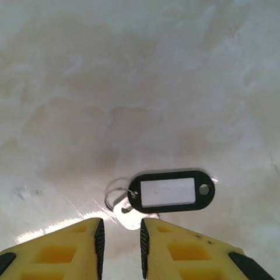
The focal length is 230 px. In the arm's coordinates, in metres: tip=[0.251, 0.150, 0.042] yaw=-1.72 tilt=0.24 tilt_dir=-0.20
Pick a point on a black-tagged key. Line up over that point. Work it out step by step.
Black-tagged key: pixel (171, 191)
Going straight down, the gripper lands at: (121, 191)
Error right in the picture ≈ 0.028 m
Error up in the picture ≈ 0.000 m
Picture right, in the arm's axes = (cos(yaw), sin(yaw)) = (cos(-1.72), sin(-1.72)) = (-0.149, -0.989)
Picture up, in the arm's axes = (-sin(yaw), cos(yaw)) = (0.989, -0.149)
Move = error right * picture right + error up * picture up = 0.028 * (-0.149, -0.989) + 0.000 * (0.989, -0.149) = (-0.004, -0.028) m
New position = tip + move = (0.251, 0.150) + (-0.004, -0.028) = (0.247, 0.122) m
Distance to move = sqrt((-0.004)^2 + (-0.028)^2) = 0.028 m
Lined up already (within 0.02 m)? 0.028 >= 0.02, so no
